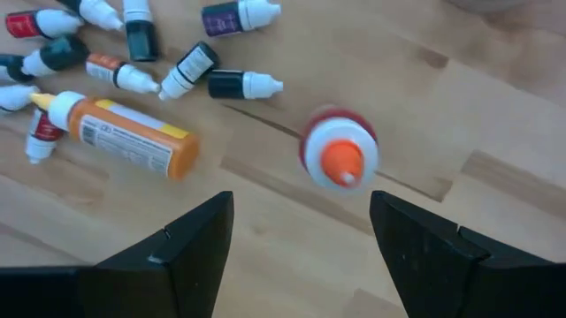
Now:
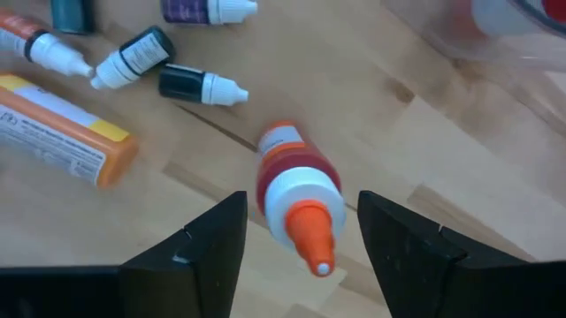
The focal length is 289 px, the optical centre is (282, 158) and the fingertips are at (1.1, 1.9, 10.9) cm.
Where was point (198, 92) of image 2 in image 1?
[240, 89]
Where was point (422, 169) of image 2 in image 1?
[472, 134]
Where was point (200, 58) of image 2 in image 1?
[241, 62]
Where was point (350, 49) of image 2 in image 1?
[373, 27]
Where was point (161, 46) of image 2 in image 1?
[206, 55]
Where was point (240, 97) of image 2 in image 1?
[276, 88]
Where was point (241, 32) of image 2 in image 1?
[271, 33]
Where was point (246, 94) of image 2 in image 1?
[281, 84]
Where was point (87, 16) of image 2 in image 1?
[152, 44]
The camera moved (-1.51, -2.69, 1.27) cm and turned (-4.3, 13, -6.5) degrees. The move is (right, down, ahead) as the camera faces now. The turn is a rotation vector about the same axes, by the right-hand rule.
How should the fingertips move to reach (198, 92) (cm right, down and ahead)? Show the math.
Same point in image 1: (240, 89)
Lens distortion: small
Corrected for the turn = (240, 89) rotated by (4.3, -13, 6.5) degrees = (178, 52)
Disparity in y = 52 - 92 = -40 px
Pixels from centre = 52 - 158 = -106 px
Depth = (focal length × move down - pixels from centre × move ahead) / disparity = (289 × (-2.69) - (-106) × 1.27) / (-40) = (-777.41 - (-134.62)) / (-40) = -642.79 / (-40) = 16.1 cm
Right of the camera = (x - centre x) × depth / focal length = (198 - 282) × 16.1 / 289 = -4.7 cm
Down from the camera = (y - centre y) × depth / focal length = (92 - 158) × 16.1 / 289 = -3.7 cm
Offset = (right, down, depth) - fingertips = (-4.7, -3.7, 16.1) - (1.1, 1.9, 10.9) = (-5.8, -5.6, 5.2) cm
Between the fingers? no
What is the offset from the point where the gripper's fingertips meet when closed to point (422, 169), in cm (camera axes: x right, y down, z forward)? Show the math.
Same point in image 1: (472, 134)
Lens distortion: small
Corrected for the turn = (472, 134) rotated by (4.3, -13, 6.5) degrees = (392, 132)
Disparity in y = 132 - 169 = -37 px
Pixels from centre = 132 - 158 = -26 px
Depth = (focal length × move down - pixels from centre × move ahead) / disparity = (289 × (-2.69) - (-26) × 1.27) / (-37) = (-777.41 - (-33.02)) / (-37) = -744.39 / (-37) = 20.1 cm
Right of the camera = (x - centre x) × depth / focal length = (422 - 282) × 20.1 / 289 = 9.7 cm
Down from the camera = (y - centre y) × depth / focal length = (169 - 158) × 20.1 / 289 = 0.8 cm
Offset = (right, down, depth) - fingertips = (9.7, 0.8, 20.1) - (1.1, 1.9, 10.9) = (8.6, -1.1, 9.2) cm
Between the fingers? no
